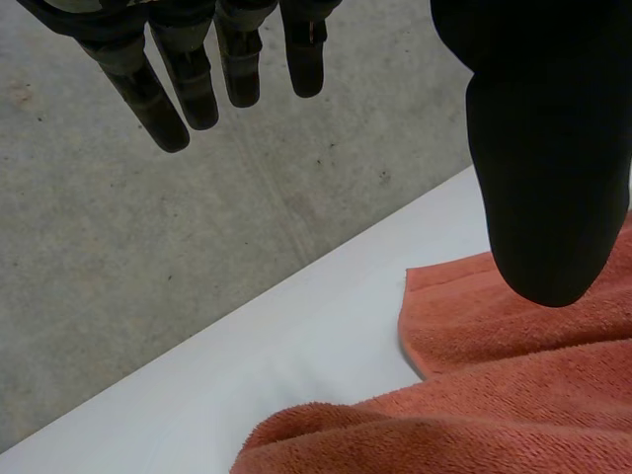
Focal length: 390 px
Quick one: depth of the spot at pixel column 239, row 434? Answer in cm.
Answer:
About 34.6 cm.
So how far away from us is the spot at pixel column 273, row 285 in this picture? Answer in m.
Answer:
About 0.668 m.
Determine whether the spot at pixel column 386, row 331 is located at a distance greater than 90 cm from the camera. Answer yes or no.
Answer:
No.
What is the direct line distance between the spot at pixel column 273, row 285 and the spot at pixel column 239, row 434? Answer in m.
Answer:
About 0.336 m.
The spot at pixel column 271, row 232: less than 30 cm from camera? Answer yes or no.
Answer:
No.
